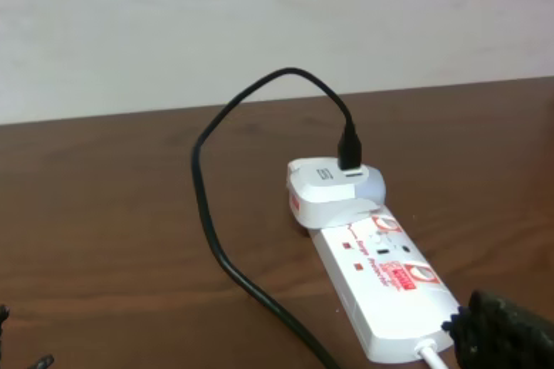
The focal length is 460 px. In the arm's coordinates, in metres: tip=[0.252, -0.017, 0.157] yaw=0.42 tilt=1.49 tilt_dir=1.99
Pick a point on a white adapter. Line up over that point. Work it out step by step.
White adapter: at (332, 190)
Spot straight below the gripper: below the picture
Error right in the picture ≈ 0.079 m
Error up in the picture ≈ 0.229 m
Picture right, in the arm's axes = (cos(yaw), sin(yaw)) = (cos(0.42), sin(0.42)) = (0.913, 0.408)
Picture up, in the arm's axes = (-sin(yaw), cos(yaw)) = (-0.408, 0.913)
Move = error right × picture right + error up × picture up = 0.079 × (0.913, 0.408) + 0.229 × (-0.408, 0.913) = (-0.021, 0.241) m
Goal = tip + move = (0.252, -0.017) + (-0.021, 0.241) = (0.231, 0.224) m
Distance to move = √((-0.021)² + 0.241²) = 0.242 m
Lined up before the move (within 0.02 m)? 0.242 ≥ 0.02, so no
